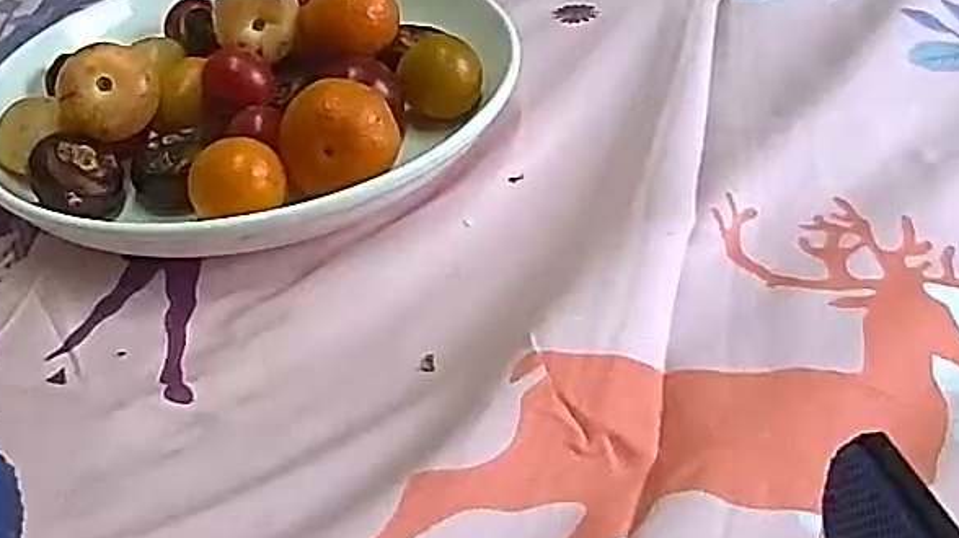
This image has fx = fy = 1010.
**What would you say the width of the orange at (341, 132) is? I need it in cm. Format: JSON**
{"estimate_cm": 4.5}

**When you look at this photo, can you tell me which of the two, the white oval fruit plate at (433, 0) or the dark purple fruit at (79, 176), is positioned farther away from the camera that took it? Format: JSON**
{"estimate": "white oval fruit plate"}

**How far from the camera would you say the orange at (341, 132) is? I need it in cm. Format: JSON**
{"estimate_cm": 37.9}

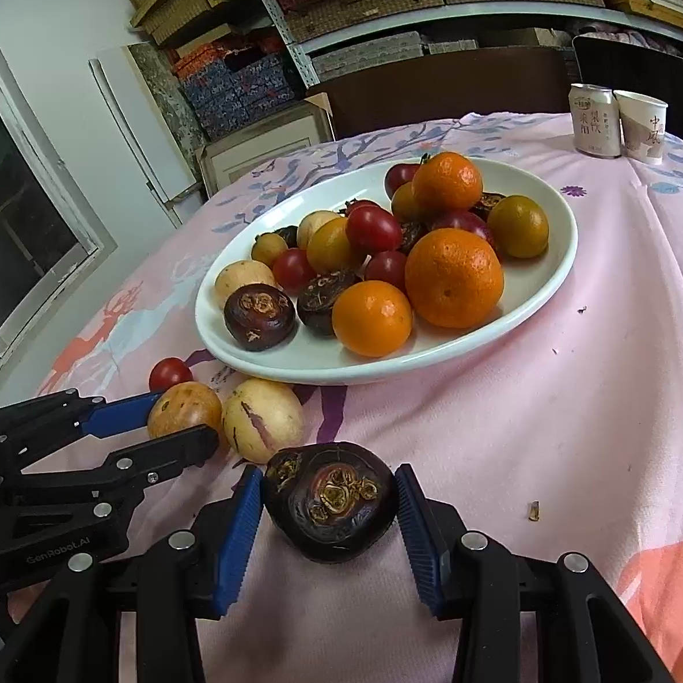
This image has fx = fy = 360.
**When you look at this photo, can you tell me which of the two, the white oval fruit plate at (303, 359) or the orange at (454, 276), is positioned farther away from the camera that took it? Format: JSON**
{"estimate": "white oval fruit plate"}

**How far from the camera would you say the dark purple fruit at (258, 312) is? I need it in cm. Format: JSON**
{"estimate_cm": 19.4}

